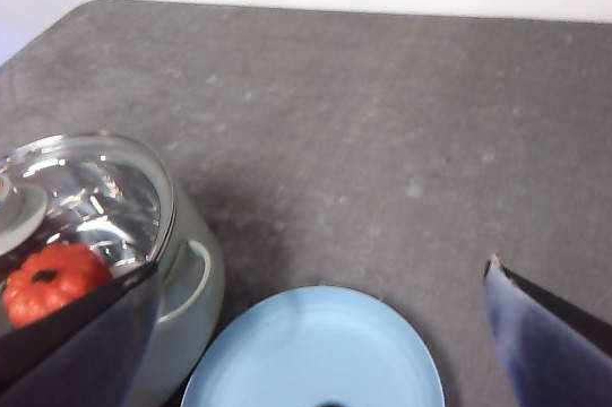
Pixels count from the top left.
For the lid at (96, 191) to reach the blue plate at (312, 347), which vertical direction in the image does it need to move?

Down.

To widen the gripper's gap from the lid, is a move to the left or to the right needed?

Right.

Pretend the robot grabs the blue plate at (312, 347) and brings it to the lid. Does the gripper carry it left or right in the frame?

Left.

